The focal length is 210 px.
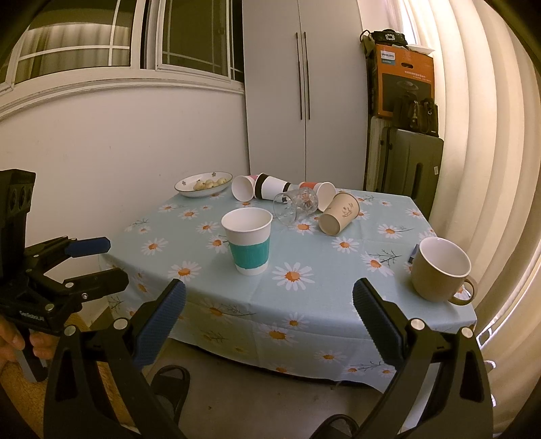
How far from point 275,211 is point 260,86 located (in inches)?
57.27

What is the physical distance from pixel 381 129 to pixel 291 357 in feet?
4.69

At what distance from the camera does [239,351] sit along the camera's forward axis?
366 mm

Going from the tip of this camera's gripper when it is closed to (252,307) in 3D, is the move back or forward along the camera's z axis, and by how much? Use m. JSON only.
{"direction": "forward", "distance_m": 0.148}

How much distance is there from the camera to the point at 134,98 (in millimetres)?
628

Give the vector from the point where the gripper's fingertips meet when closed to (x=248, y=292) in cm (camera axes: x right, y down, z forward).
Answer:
(-3.0, 6.4, 16.7)

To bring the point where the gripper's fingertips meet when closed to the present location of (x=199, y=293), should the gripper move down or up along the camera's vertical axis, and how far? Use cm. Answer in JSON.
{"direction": "down", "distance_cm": 7.3}

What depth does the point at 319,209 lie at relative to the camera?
494 millimetres

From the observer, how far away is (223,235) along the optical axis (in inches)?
17.17

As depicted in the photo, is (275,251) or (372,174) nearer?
(275,251)

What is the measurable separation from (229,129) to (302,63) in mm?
799

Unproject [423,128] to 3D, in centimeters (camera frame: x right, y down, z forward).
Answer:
(88.4, -54.8, 83.8)

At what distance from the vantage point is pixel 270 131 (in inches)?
64.20

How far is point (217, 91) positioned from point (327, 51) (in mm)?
915

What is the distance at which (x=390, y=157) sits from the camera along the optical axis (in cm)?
104.2

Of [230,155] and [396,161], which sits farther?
[230,155]

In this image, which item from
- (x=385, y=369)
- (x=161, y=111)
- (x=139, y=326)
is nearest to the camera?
(x=139, y=326)

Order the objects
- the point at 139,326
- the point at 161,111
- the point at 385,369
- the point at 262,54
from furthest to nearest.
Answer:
the point at 262,54 > the point at 161,111 > the point at 385,369 > the point at 139,326

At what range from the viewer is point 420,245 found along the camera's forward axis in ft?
0.82

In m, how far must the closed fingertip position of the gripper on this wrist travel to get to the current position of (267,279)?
0.20

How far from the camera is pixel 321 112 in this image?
4.674 feet

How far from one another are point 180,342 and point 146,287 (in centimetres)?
38.9

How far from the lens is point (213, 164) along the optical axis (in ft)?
4.44

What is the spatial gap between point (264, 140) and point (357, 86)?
0.91 meters

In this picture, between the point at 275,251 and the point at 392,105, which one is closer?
the point at 275,251

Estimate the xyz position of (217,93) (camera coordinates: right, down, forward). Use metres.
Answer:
(-0.350, -0.919, 1.211)

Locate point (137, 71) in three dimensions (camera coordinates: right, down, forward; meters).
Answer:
(-0.555, -0.651, 0.568)
